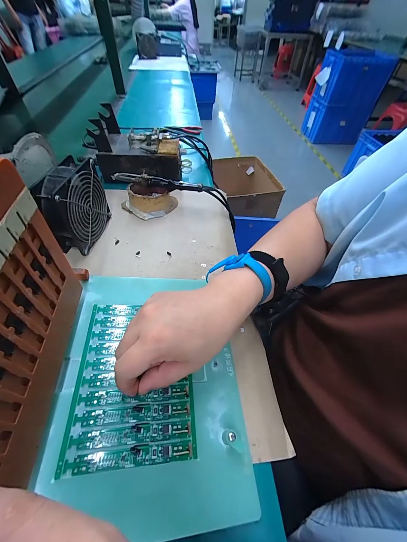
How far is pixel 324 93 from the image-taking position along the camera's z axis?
210.3 cm

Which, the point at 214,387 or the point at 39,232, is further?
the point at 214,387

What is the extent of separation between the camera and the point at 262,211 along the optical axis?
1248 mm

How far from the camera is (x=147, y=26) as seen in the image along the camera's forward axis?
5.093ft

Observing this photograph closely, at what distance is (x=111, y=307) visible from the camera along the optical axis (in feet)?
0.943

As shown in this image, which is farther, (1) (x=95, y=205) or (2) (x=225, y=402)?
(1) (x=95, y=205)

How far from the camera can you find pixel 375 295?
227 millimetres

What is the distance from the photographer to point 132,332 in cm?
21.0

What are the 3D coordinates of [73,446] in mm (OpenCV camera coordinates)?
(-116, 156, 198)

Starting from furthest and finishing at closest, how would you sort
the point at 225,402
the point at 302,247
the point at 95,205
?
the point at 95,205
the point at 302,247
the point at 225,402

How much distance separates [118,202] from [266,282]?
37.8cm

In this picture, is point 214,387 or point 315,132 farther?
point 315,132

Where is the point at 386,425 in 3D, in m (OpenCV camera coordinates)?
(0.161, 0.136, 0.196)

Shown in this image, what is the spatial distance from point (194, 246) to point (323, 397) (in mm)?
288

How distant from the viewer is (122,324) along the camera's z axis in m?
0.276

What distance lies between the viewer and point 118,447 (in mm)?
204

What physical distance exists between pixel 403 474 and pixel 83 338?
0.316m

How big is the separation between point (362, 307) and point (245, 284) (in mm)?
129

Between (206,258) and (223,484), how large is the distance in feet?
0.936

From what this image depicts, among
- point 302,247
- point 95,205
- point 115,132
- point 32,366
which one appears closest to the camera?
point 32,366

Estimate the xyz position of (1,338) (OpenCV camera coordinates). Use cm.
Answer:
(-13.4, 4.5, 14.8)

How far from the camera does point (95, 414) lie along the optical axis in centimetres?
21.5

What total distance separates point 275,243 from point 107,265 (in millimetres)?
272
